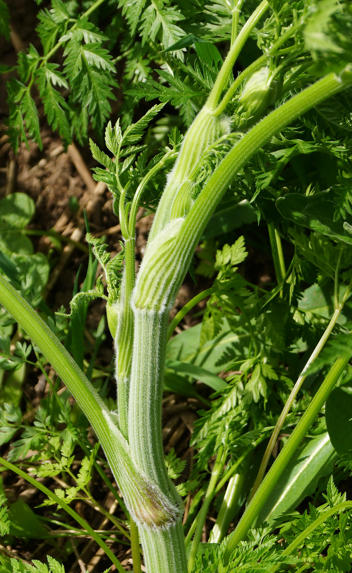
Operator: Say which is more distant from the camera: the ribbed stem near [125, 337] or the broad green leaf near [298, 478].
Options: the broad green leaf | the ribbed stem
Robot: the broad green leaf
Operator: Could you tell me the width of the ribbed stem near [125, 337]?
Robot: 8 mm
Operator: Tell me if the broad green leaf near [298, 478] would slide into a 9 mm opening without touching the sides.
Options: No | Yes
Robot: No
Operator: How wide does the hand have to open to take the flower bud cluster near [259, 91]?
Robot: 14 mm
